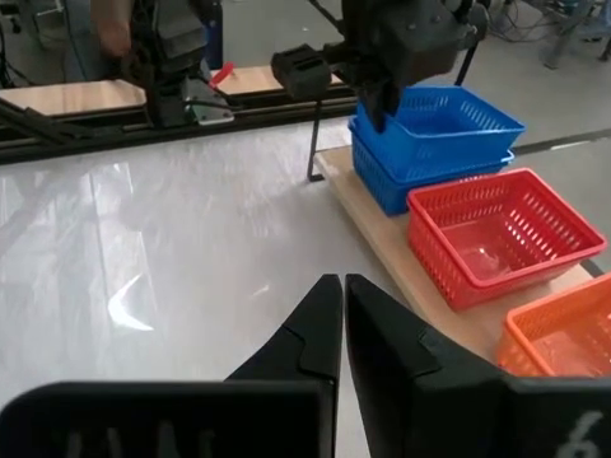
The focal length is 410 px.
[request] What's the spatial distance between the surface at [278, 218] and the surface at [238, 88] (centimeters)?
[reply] Roughly 29.5 cm in a straight line.
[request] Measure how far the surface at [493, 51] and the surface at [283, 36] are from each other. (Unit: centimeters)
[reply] Looks like 157.5 cm.
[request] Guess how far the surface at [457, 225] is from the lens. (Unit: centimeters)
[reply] 44.5 cm from the camera.
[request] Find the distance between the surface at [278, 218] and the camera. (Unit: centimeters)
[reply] I'd say 49.6 cm.
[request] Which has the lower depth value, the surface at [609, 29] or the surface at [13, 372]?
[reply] Looks like the surface at [13, 372].
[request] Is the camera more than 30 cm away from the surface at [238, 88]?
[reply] Yes
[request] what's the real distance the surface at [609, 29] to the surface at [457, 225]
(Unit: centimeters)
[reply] I get 360.8 cm.
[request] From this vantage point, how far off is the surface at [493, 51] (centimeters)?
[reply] Depth: 306.8 cm.
